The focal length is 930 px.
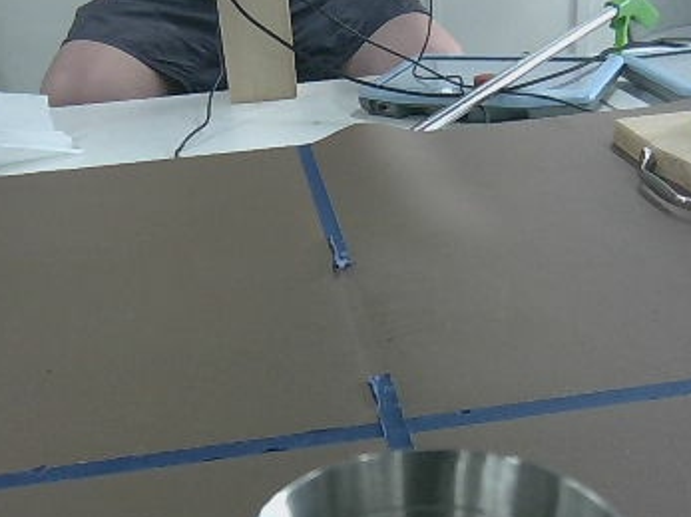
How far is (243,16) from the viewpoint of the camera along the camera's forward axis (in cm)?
127.2

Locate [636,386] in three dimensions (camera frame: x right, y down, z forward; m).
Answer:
(0.117, 0.051, 0.367)

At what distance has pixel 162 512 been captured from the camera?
31.6 cm

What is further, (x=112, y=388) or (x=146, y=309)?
(x=146, y=309)

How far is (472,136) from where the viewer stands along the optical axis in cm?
70.8

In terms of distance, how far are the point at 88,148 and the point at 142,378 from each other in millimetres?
813

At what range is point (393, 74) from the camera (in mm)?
1274

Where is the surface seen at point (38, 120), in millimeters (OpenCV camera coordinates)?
(-375, -168, 1161)

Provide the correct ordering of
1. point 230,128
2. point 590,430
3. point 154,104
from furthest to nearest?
point 154,104 > point 230,128 > point 590,430

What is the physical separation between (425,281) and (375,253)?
1.87 inches

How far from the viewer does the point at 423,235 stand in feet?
1.754

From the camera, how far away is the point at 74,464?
0.348m

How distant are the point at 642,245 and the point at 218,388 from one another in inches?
9.62

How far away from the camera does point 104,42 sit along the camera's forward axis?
1.473 meters

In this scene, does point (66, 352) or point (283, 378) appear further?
point (66, 352)

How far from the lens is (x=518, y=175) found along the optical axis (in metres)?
0.618

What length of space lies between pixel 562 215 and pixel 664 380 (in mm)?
189

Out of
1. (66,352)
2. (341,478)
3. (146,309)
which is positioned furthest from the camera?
(146,309)

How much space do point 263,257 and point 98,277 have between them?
0.091 metres

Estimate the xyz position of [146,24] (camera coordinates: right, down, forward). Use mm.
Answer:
(-314, -368, 1510)

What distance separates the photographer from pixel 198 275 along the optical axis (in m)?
0.506

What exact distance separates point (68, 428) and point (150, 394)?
0.121ft

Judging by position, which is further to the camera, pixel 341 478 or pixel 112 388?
pixel 112 388
